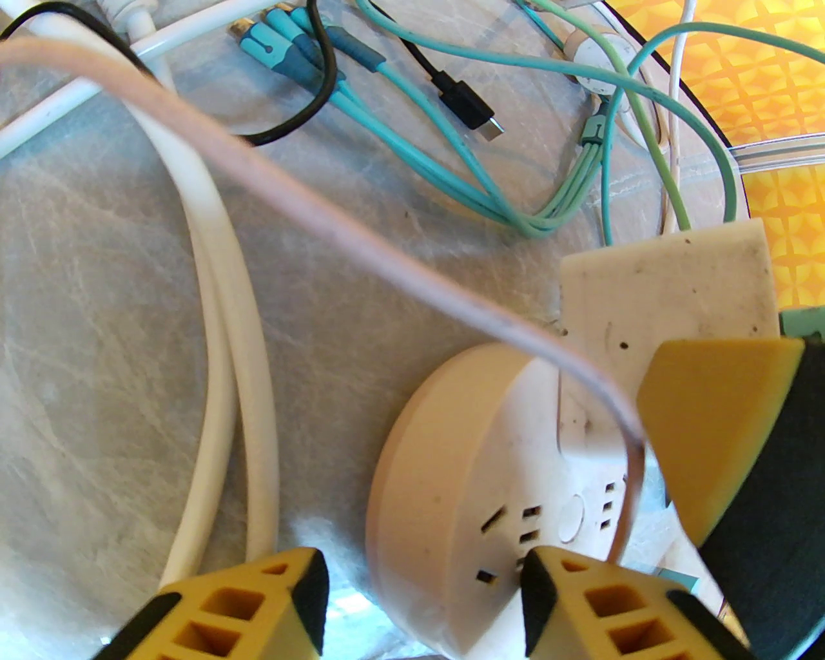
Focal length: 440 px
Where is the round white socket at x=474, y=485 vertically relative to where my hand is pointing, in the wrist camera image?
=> Up: 1.9 centimeters.
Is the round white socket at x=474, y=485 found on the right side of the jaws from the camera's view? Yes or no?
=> Yes.
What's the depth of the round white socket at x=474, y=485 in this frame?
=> Approximately 8.4 centimeters.
